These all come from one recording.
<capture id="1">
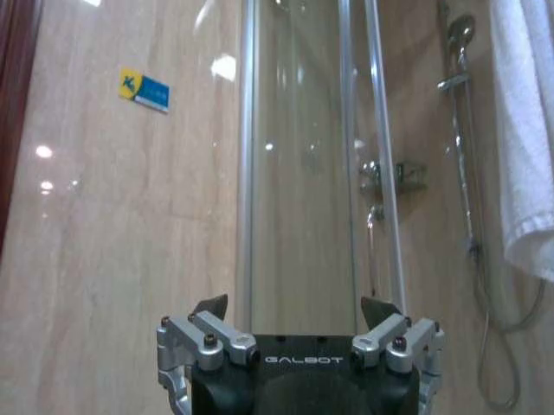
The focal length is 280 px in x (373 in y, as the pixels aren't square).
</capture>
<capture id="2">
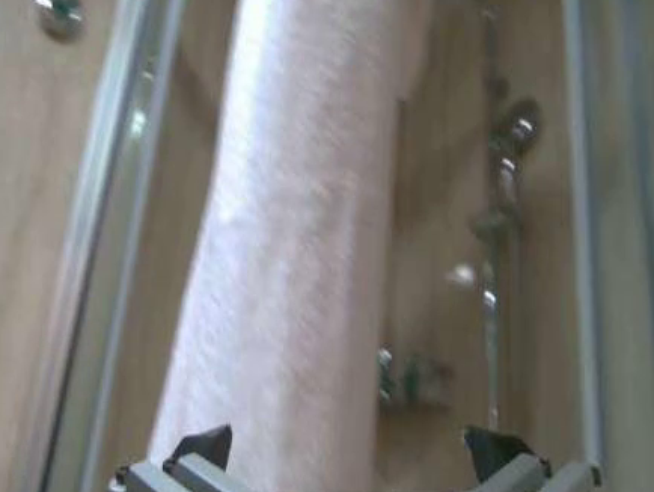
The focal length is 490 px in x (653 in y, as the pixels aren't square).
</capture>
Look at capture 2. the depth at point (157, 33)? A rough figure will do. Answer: 0.68m
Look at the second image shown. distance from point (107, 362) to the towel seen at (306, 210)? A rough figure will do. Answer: 0.35m
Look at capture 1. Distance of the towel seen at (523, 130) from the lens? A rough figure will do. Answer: 0.40m
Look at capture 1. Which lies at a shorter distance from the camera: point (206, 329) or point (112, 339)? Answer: point (206, 329)
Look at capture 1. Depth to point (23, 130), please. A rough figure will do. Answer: 0.55m
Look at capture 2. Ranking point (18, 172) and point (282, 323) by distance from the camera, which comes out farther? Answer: point (18, 172)
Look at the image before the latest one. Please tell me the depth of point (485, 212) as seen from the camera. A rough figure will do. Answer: 1.05m
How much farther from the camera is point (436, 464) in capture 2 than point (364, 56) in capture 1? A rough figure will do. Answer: 0.51m
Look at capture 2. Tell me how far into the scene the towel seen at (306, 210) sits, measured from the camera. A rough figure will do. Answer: 0.30m
